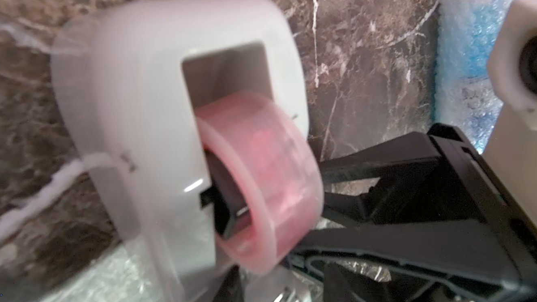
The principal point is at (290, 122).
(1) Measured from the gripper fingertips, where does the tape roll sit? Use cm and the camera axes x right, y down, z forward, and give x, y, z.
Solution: (-0.8, -4.8, -3.0)
